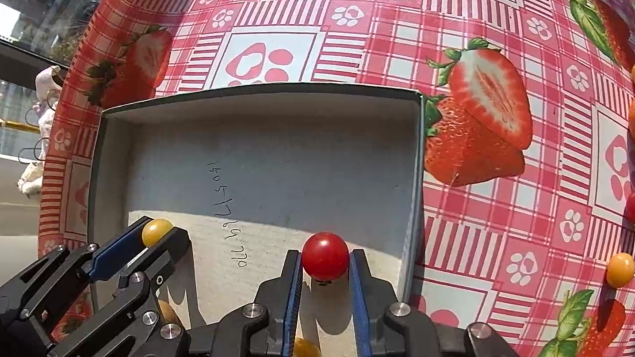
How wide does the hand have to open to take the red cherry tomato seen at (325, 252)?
0.020 metres
